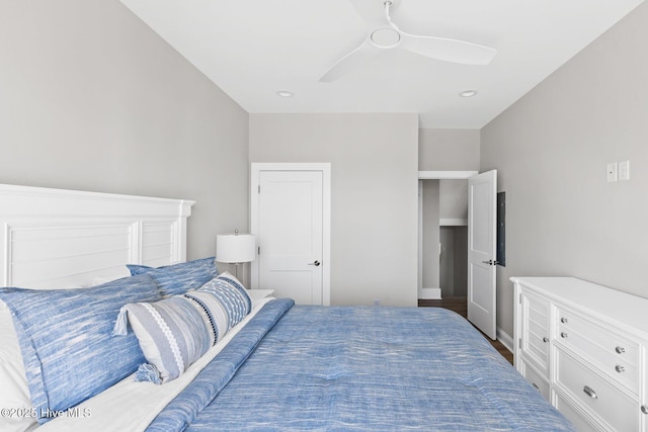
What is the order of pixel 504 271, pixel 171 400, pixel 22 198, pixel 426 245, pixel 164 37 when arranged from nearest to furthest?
pixel 171 400
pixel 22 198
pixel 164 37
pixel 504 271
pixel 426 245

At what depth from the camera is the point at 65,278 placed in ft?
4.89

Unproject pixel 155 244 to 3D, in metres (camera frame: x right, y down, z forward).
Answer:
(-1.05, 0.18, 2.12)

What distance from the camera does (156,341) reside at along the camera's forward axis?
1204 millimetres

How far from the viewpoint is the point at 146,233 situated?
6.64ft

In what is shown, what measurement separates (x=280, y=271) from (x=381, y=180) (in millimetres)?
1566

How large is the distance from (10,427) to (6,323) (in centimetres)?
36

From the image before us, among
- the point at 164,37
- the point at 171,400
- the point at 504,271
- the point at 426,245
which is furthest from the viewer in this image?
the point at 426,245

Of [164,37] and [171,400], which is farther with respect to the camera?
[164,37]

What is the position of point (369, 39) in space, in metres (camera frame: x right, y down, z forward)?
(0.25, -0.97, 1.87)

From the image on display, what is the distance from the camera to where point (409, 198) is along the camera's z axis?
3840 millimetres

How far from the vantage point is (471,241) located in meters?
4.36

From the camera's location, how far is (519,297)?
2.42m

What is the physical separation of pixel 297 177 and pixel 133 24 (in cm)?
221

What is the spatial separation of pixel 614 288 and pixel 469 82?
1.90m

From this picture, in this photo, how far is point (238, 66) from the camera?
2.71 meters

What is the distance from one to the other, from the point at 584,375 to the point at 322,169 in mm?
2895

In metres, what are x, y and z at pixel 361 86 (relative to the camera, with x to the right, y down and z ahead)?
(0.35, -1.18, 3.09)

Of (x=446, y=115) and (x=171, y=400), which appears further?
(x=446, y=115)

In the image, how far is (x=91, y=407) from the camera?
99 cm

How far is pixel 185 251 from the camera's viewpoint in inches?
97.0

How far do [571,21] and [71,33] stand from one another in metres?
2.72
